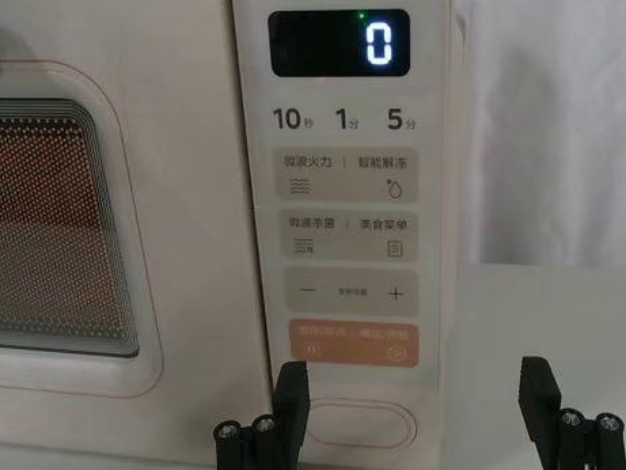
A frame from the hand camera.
Q: So how long's the display at column 313, row 44? Tell me briefly.
A: Looks like 2.0 inches.
Q: What's the display at column 313, row 44's width? Tell me briefly.
A: 0.9 inches wide.
Q: How far is the display at column 313, row 44 from me, looking through this camera? Tell me briefly.
A: Its depth is about 7.8 inches.
